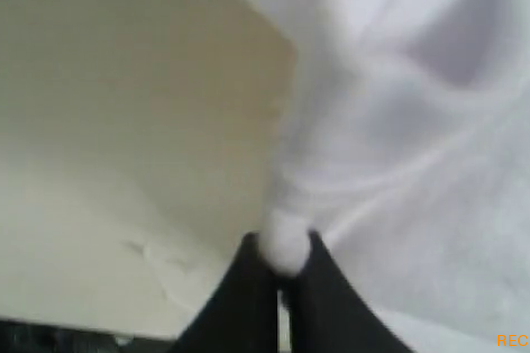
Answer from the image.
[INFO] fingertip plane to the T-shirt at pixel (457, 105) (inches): 1.3
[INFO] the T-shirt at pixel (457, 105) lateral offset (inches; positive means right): 1.7
